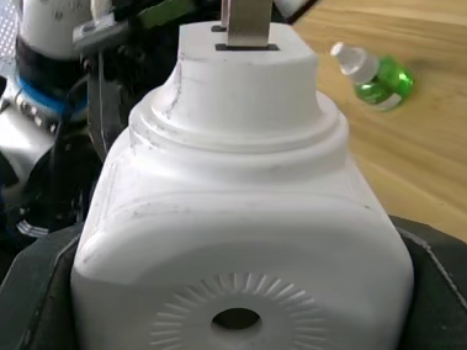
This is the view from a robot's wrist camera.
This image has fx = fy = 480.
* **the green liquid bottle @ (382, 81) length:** 8 cm
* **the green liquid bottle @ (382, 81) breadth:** 3 cm
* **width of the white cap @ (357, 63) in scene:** 3 cm
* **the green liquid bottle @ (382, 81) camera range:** 42 cm
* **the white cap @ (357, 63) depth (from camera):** 41 cm
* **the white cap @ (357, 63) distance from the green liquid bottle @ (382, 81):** 3 cm
